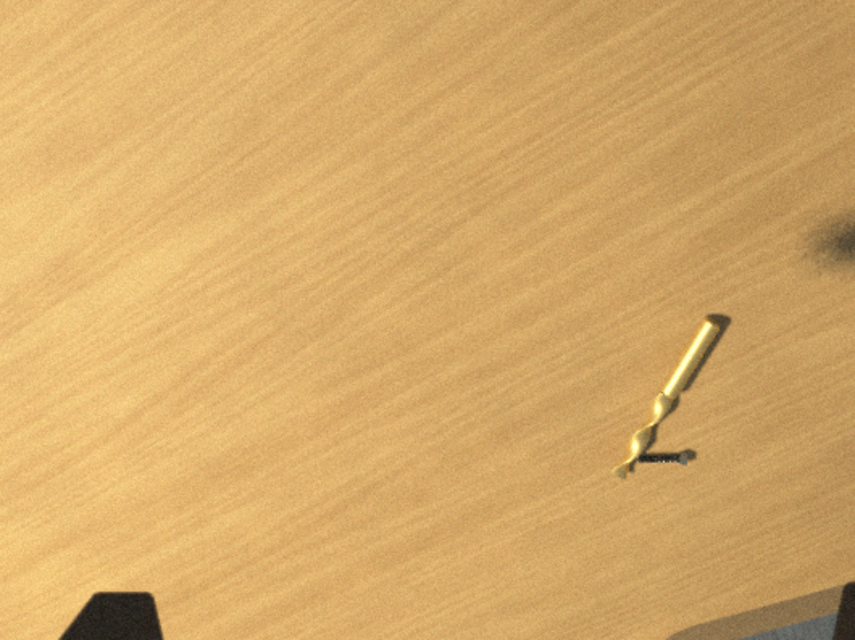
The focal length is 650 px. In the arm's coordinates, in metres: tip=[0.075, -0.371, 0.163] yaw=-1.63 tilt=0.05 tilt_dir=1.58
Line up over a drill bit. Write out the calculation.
Drill bit: at (668, 390)
Going straight down, the gripper lands at: (519, 289)
Error right in the image ≈ 0.054 m
Error up in the image ≈ -0.036 m
Image right, in the arm's axes = (cos(yaw), sin(yaw)) = (cos(-1.63), sin(-1.63)) = (-0.059, -0.998)
Image up, in the arm's axes = (-sin(yaw), cos(yaw)) = (0.998, -0.059)
Move = error right × image right + error up × image up = 0.054 × (-0.059, -0.998) + (-0.036) × (0.998, -0.059) = (-0.039, -0.052) m
New position = tip + move = (0.075, -0.371) + (-0.039, -0.052) = (0.036, -0.423) m
Distance to move = √((-0.039)² + (-0.052)²) = 0.065 m
Already lined up (within 0.02 m)? 0.065 ≥ 0.02, so no
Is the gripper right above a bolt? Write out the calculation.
Bolt: at (665, 458)
Going straight down, the gripper lands at: (519, 289)
Error right in the image ≈ 0.056 m
Error up in the image ≈ -0.066 m
Image right, in the arm's axes = (cos(yaw), sin(yaw)) = (cos(-1.63), sin(-1.63)) = (-0.059, -0.998)
Image up, in the arm's axes = (-sin(yaw), cos(yaw)) = (0.998, -0.059)
Move = error right × image right + error up × image up = 0.056 × (-0.059, -0.998) + (-0.066) × (0.998, -0.059) = (-0.069, -0.052) m
New position = tip + move = (0.075, -0.371) + (-0.069, -0.052) = (0.006, -0.423) m
Distance to move = √((-0.069)² + (-0.052)²) = 0.086 m
Lined up (within 0.02 m)? 0.086 ≥ 0.02, so no
